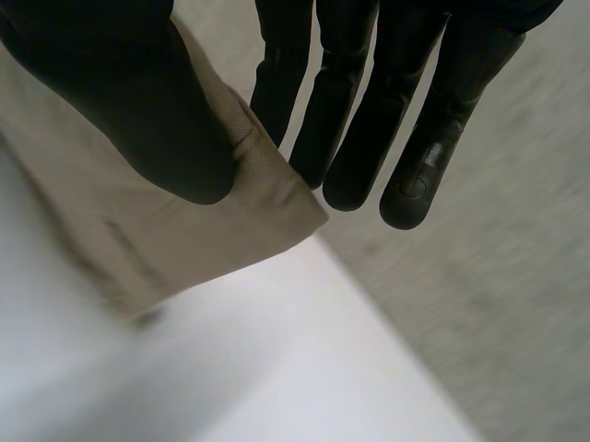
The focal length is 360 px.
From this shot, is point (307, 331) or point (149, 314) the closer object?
point (149, 314)

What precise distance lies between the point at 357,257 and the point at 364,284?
5.5 centimetres

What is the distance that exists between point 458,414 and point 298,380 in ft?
1.28

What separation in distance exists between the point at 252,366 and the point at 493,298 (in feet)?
1.44

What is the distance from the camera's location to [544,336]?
0.57 m

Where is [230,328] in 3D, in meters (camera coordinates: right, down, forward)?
(-0.067, 0.119, 0.392)

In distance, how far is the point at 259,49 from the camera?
2.531 feet

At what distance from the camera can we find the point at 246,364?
0.37 metres

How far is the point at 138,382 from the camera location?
287mm

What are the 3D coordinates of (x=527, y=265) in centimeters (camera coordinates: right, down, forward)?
(37.6, 7.6, 57.4)

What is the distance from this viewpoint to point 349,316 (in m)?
0.60

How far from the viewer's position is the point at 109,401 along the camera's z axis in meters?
0.27

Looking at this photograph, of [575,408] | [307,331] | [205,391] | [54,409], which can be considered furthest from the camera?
[575,408]

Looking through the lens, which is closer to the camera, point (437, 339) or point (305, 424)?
point (305, 424)

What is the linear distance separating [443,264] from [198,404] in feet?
1.58

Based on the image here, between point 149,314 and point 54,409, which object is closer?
point 54,409

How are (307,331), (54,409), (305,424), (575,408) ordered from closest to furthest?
(54,409) < (305,424) < (307,331) < (575,408)

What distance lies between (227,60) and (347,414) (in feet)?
2.41

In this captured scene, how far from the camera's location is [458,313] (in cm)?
62.8

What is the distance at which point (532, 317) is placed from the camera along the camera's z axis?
57.6cm

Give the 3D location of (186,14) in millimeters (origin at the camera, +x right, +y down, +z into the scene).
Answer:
(-250, -485, 857)

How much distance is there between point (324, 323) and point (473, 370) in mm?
307

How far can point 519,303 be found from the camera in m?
0.58
